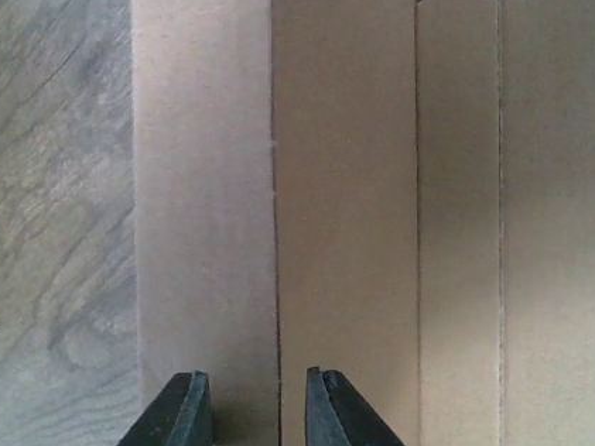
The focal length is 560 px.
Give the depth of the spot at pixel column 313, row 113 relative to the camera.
14.0 cm.
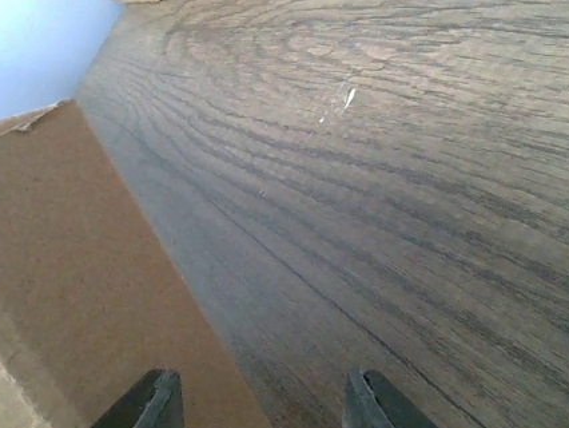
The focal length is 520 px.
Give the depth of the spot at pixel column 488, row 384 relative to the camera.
15.4 cm.
